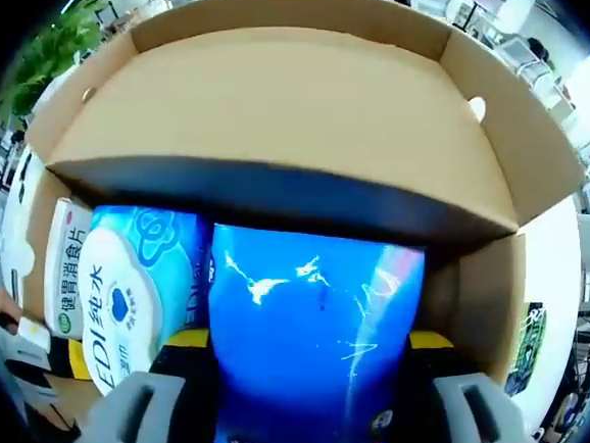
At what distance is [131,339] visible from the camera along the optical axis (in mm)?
66

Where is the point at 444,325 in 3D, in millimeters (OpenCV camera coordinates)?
(73, 50, 77)

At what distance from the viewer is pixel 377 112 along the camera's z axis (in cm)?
6.6

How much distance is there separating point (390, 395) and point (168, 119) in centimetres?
15.0

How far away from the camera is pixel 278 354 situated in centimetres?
7.1

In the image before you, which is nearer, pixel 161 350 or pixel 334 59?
pixel 161 350

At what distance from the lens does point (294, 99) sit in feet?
0.221

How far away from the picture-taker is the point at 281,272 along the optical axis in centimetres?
7.8

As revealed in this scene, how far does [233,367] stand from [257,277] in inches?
1.61

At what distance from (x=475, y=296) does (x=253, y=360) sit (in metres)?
0.094

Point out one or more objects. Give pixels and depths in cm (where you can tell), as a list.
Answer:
- white medicine carton (59,271)
- glossy dark blue soft pack (314,341): 7.1 cm
- box wall (488,291)

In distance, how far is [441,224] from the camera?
2.40 inches

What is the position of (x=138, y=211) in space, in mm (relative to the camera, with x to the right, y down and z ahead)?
(-83, -6, 92)

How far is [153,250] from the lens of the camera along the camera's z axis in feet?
0.269

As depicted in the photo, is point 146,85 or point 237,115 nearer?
point 237,115

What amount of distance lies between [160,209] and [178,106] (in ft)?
0.168

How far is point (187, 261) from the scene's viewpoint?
0.085m
